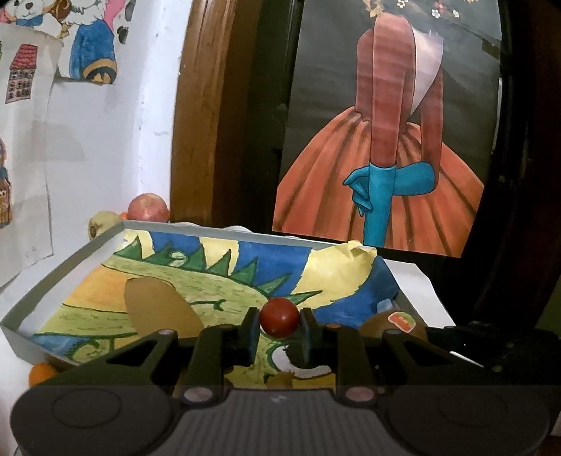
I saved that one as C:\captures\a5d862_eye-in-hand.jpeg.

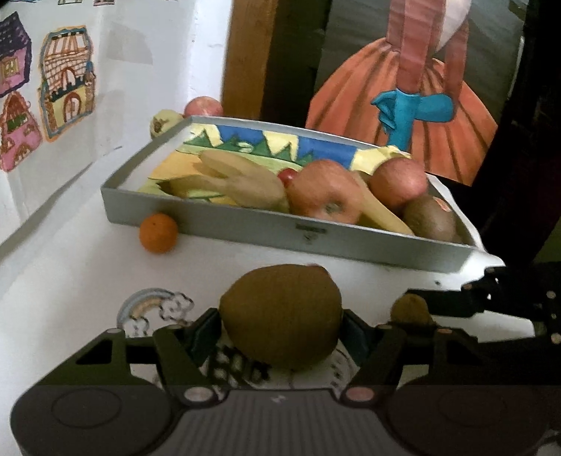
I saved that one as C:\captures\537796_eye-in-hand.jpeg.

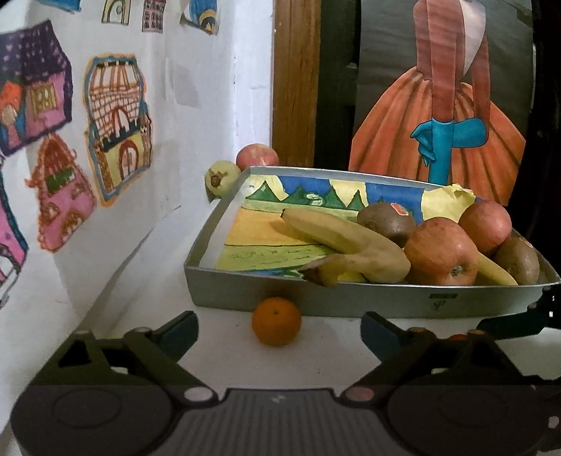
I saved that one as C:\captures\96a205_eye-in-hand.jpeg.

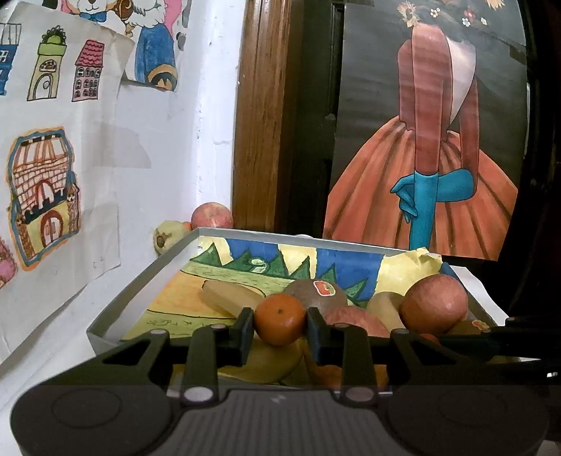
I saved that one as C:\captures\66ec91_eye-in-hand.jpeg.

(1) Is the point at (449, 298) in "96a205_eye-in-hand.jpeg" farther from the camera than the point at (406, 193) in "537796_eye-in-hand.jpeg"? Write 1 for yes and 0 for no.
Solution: 0
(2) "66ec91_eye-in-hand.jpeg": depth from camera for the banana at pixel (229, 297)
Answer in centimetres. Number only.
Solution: 23.5
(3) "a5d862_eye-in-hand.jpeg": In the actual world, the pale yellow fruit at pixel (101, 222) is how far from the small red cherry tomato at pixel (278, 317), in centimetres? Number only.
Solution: 30.3
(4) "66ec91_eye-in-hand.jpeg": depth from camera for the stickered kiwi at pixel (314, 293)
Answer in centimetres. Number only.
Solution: 22.3
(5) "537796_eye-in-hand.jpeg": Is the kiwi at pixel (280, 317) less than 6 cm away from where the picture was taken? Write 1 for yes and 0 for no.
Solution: 0
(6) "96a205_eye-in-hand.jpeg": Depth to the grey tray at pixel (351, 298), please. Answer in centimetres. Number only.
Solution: 17.1
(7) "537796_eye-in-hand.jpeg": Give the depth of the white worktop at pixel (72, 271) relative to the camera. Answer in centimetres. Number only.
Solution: 16.3
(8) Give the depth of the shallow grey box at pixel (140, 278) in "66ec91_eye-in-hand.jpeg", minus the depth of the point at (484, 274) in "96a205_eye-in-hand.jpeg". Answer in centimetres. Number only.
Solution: 5.4
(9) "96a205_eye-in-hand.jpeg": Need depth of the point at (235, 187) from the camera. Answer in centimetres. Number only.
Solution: 32.4
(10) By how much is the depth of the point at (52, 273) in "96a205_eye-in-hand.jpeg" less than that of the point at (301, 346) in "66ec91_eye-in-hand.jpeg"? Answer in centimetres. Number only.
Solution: 6.3
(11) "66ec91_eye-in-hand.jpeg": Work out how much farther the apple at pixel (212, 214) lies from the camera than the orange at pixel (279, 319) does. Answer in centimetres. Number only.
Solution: 26.3
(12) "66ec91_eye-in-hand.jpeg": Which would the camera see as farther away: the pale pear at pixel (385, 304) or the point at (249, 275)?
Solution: point at (249, 275)
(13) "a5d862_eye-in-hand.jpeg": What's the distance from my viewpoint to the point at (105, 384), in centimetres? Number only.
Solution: 5.1
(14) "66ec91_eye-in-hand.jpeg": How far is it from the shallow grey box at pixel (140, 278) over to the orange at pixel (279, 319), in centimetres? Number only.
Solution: 17.1
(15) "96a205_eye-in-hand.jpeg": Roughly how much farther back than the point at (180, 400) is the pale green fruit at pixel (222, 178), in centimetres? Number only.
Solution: 29.1
